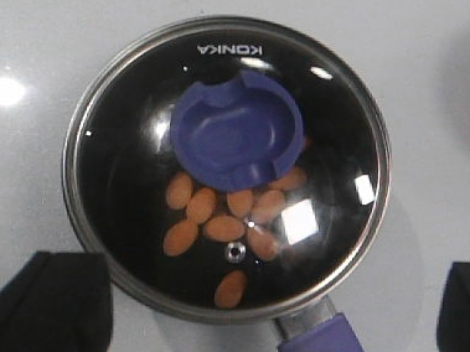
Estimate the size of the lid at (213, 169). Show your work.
True size ≈ 16.7 cm
Opposite edges: (63, 169), (387, 169)
Size in the image = 387 − 63 = 324 px
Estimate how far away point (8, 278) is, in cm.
37.6
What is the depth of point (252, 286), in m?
0.299
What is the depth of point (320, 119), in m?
0.329
